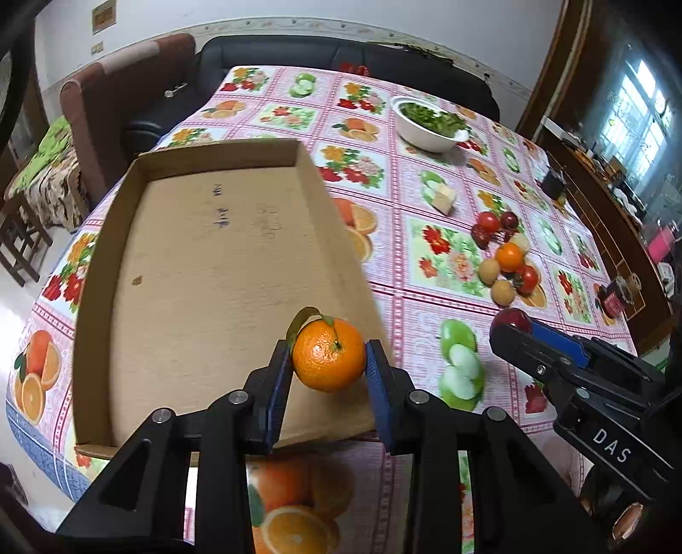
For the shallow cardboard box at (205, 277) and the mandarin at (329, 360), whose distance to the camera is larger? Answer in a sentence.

The farther one is the shallow cardboard box.

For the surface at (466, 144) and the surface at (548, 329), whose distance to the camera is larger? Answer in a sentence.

The farther one is the surface at (466, 144).

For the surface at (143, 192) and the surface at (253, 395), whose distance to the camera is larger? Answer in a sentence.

The farther one is the surface at (143, 192).

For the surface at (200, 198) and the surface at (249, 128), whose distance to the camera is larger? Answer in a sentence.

The farther one is the surface at (249, 128).

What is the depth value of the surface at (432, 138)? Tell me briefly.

Somewhere near 347 millimeters.

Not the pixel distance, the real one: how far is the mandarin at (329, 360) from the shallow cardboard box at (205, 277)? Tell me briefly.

Roughly 140 millimeters.

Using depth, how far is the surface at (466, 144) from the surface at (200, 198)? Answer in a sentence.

I get 513 millimeters.

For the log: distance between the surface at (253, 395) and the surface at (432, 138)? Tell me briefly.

Around 418 millimeters.

